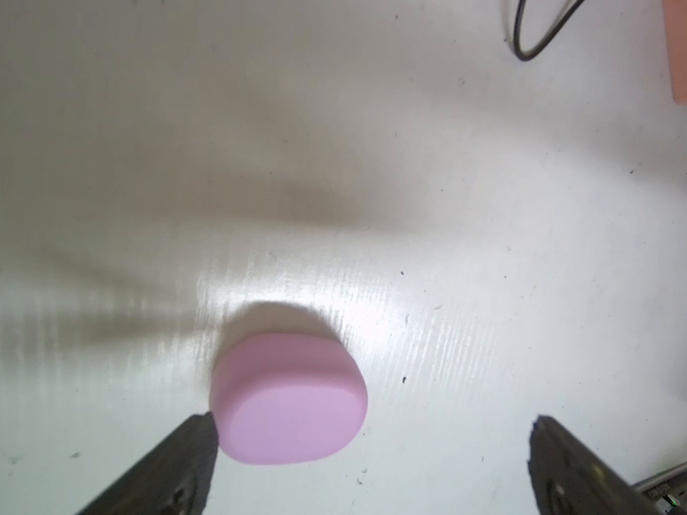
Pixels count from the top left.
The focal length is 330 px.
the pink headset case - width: 0.056 m
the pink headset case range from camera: 0.113 m
